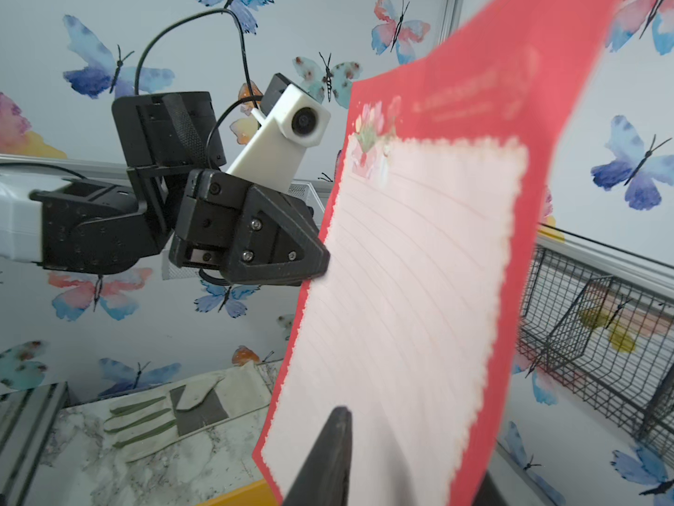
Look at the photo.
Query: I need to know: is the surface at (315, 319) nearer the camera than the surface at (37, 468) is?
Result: Yes
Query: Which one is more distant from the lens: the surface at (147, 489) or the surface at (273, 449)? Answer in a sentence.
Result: Given the surface at (147, 489) and the surface at (273, 449), the farther one from the lens is the surface at (147, 489).
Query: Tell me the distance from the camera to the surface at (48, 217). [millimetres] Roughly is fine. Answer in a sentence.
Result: The distance between the lens and the surface at (48, 217) is 252 millimetres.
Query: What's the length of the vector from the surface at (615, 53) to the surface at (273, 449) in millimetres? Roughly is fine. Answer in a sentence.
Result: The estimated distance from the surface at (273, 449) to the surface at (615, 53) is 630 millimetres.
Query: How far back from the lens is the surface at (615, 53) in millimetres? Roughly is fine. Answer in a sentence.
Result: From where the picture was taken, the surface at (615, 53) is about 405 millimetres away.
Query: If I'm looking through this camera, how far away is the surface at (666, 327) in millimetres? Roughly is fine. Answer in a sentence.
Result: The range from the camera to the surface at (666, 327) is 348 millimetres.
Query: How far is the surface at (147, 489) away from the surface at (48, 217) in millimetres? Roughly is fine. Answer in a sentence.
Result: The distance separating the surface at (147, 489) and the surface at (48, 217) is roughly 438 millimetres.
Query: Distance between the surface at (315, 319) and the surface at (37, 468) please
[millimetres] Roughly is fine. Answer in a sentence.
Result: The real-world distance between the surface at (315, 319) and the surface at (37, 468) is approximately 602 millimetres.
